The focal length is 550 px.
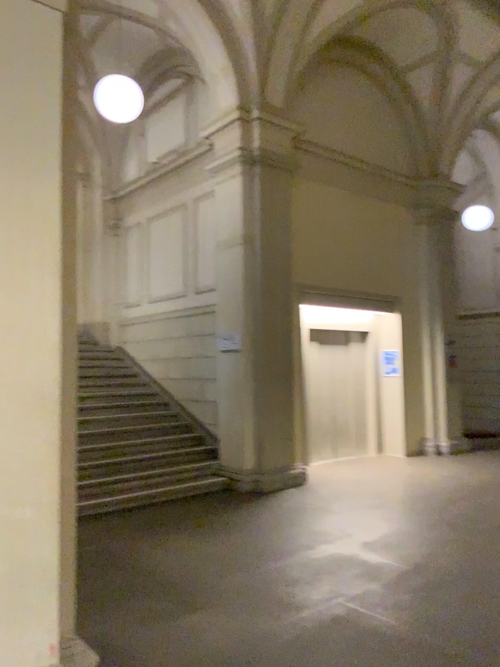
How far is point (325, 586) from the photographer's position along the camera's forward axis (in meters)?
3.76

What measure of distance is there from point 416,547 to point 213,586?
5.82 feet

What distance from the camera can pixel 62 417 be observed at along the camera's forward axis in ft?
7.79

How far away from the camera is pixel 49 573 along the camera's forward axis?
7.60 feet

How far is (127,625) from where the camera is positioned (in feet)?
10.5

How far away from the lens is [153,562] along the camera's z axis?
13.8 ft

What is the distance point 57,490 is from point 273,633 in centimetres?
158

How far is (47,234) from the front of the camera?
2.38m

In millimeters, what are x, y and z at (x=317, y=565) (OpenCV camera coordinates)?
(498, 1747, 4129)

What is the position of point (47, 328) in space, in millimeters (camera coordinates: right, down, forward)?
(-871, -14, 2357)

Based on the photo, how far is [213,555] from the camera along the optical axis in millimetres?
4344

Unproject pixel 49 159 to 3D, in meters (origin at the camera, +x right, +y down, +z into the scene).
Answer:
(-0.88, -0.75, 2.41)

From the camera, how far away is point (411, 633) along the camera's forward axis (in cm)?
310

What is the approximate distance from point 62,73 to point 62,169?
450 millimetres

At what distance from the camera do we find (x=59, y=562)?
7.70 feet
